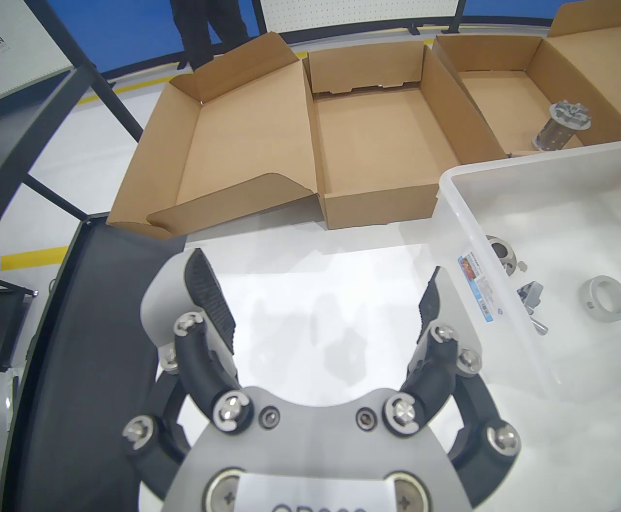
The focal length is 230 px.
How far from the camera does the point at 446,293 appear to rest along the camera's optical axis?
0.10m

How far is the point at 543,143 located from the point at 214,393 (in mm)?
493

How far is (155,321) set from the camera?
0.09m

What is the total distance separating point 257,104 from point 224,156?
10.6 centimetres

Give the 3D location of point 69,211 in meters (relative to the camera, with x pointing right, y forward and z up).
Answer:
(-0.562, 0.513, 0.109)

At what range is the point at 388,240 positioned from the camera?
28.7 cm

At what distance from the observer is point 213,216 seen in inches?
10.37

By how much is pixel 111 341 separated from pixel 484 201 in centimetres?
65.3

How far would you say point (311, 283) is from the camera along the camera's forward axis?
0.904 ft

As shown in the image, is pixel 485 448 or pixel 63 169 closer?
pixel 485 448

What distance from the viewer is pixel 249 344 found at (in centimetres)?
25.6

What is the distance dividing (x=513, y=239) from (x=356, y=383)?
25.9cm

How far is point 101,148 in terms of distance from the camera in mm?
1378

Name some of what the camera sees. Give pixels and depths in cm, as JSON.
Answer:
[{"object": "table", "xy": [300, 271], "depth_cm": 28.3}]

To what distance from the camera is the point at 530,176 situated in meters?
0.22

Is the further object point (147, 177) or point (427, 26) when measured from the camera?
point (427, 26)

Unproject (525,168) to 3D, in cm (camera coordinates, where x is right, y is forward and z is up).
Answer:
(20.9, 20.8, 8.5)

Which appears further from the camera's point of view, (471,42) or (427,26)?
(427,26)
